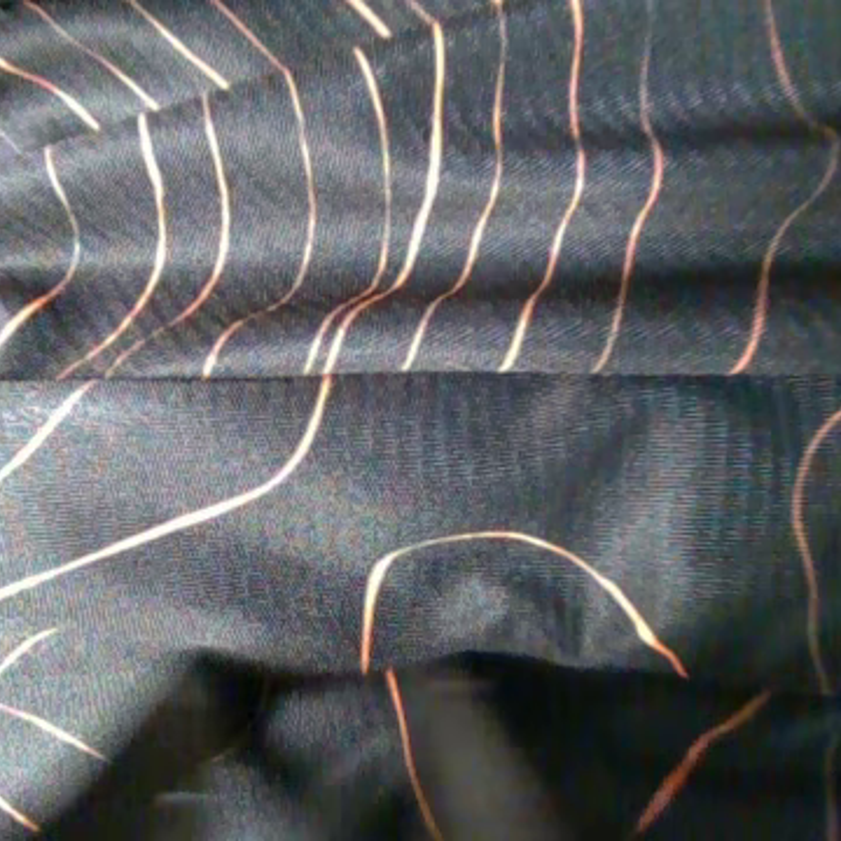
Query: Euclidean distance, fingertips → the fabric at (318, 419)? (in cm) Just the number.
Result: 3.8
